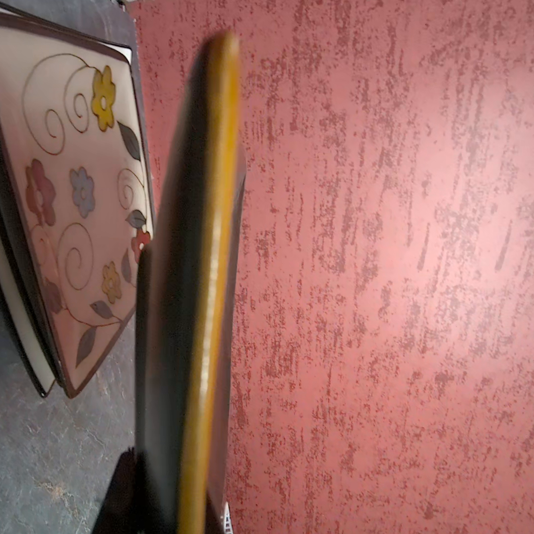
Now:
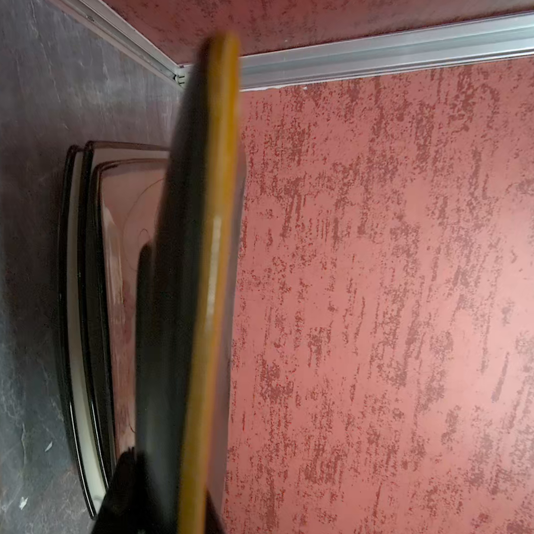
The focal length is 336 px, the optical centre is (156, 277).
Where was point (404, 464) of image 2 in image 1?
[349, 343]
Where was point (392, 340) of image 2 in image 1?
[330, 231]
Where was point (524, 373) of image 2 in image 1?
[443, 239]
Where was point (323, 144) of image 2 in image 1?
[249, 40]
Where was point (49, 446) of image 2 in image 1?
out of view
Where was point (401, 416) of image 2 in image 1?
[343, 300]
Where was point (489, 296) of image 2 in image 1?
[410, 172]
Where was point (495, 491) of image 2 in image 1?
[424, 350]
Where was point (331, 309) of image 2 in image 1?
[274, 211]
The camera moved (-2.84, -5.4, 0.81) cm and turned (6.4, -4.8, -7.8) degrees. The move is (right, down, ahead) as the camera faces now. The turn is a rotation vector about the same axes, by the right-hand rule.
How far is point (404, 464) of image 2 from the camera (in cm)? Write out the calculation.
In image 1: (349, 343)
Lens distortion: small, but non-square pixels can throw off triangulation
Depth ≈ 49.3 cm
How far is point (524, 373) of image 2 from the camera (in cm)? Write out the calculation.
In image 1: (443, 239)
Lens distortion: small, but non-square pixels can throw off triangulation
Depth ≈ 41.3 cm
